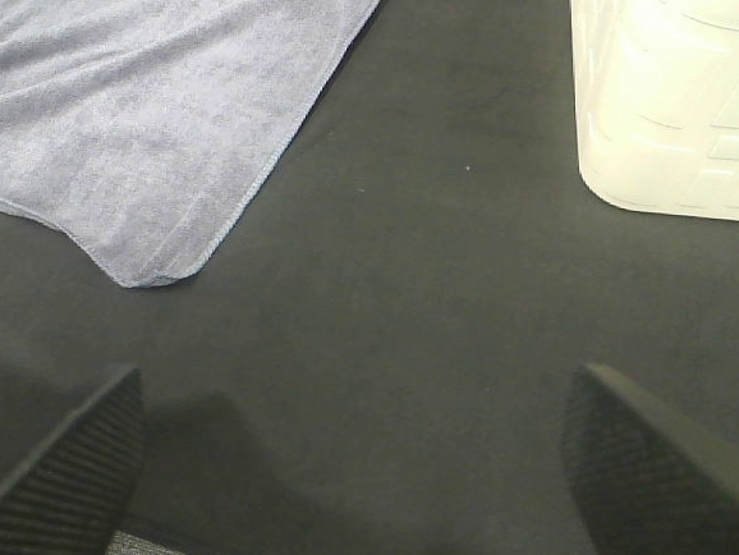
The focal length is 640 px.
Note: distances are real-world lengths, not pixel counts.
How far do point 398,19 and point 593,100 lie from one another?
18.0 centimetres

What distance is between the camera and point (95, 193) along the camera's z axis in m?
0.403

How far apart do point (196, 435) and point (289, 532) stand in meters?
0.067

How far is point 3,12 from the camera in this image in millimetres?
491

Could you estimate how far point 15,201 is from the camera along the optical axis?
1.308ft

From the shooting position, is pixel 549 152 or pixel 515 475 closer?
pixel 515 475

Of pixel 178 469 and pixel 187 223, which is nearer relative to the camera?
pixel 178 469

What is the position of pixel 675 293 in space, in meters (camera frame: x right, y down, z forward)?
(0.168, 0.008, 0.360)

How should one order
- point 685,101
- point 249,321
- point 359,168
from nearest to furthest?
point 685,101 → point 249,321 → point 359,168

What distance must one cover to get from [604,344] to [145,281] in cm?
25.6

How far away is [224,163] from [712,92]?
27.7 cm

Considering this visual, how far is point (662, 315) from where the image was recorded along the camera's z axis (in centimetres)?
35.4

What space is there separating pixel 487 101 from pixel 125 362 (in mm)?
284

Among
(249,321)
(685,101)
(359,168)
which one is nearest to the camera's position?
(685,101)

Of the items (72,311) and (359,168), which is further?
(359,168)

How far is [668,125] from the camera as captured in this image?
0.317 m

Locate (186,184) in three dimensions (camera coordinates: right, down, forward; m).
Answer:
(-0.117, -0.059, 0.404)

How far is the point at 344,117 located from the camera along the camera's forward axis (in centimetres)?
43.1

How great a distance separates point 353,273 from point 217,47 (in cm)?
22.0

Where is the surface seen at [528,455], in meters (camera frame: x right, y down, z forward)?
(0.077, 0.086, 0.318)

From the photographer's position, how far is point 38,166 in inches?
16.23

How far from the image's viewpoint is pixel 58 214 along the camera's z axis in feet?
1.294

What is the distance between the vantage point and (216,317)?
35.8 cm
